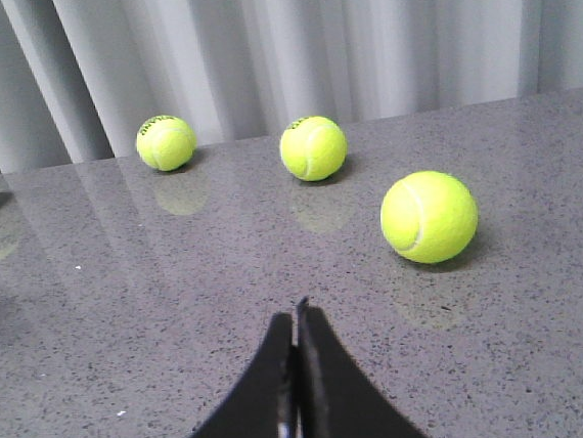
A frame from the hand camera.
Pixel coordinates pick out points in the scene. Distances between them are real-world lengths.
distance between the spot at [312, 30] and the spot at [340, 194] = 23.9 centimeters
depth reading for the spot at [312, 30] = 60.9 centimeters
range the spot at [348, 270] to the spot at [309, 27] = 35.0 centimeters
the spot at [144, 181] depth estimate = 60.6 centimeters
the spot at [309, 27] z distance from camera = 60.6 centimeters
